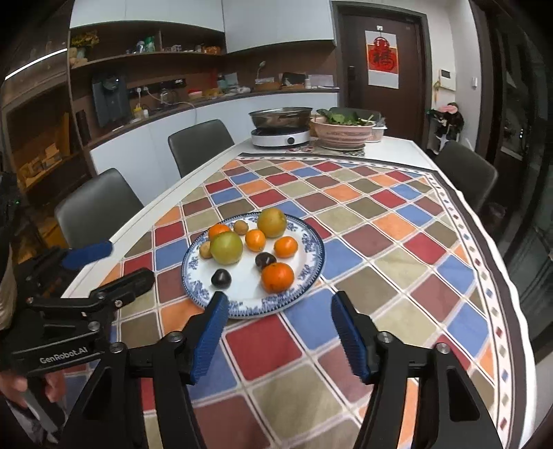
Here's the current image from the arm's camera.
(1) If I'm looking through this camera, how far away is the table located at [387, 263]? Tell me briefly.
Solution: About 28.9 centimeters.
(2) Given 10 centimeters, is the spot at [153, 259] nearer the camera than that? Reply YES or NO.
Solution: NO
(3) Checking: how far is the spot at [386, 218] from the table located at [387, 263]? Answer in a sentence.
Solution: It comes to 12.5 centimeters.
(4) Estimate the real-world distance between the spot at [401, 261] and the spot at [153, 259]. Tell me briefly.
Solution: Around 42.0 centimeters.
(5) How far back from the lens is the spot at [272, 379]? Tell me briefly.
Solution: Approximately 18.2 centimeters.
(6) What depth would a depth sensor at the camera report for the spot at [227, 414]? Tell me briefly.
Solution: Roughly 15.1 centimeters from the viewpoint.
(7) Say the depth of the spot at [215, 321]. Answer in a sentence.
Solution: I'd say 10.1 centimeters.
